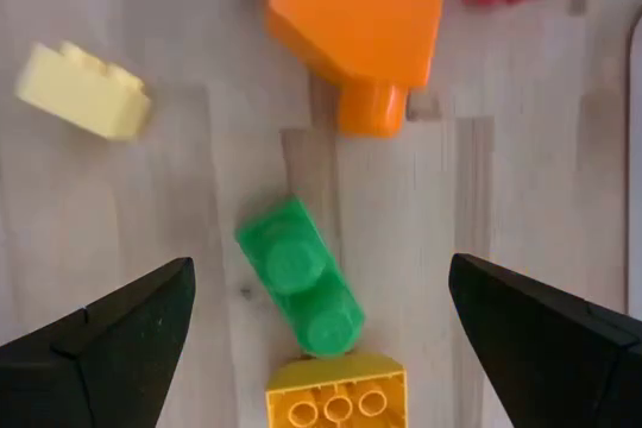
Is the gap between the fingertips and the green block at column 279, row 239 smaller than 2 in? Yes.
